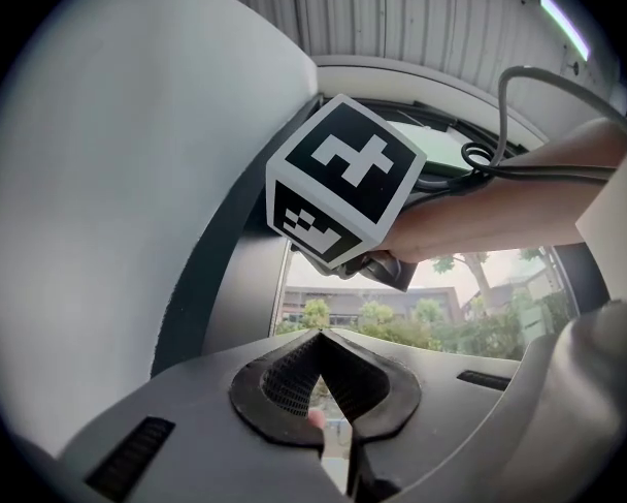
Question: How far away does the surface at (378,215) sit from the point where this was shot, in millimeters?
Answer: About 81 mm from the camera.

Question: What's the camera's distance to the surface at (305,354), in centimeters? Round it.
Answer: Its depth is about 7 cm.

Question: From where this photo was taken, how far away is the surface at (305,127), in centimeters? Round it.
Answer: Approximately 8 cm.

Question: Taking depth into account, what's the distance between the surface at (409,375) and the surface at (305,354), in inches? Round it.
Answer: It comes to 2 in.

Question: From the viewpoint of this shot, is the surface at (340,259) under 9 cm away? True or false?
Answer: false

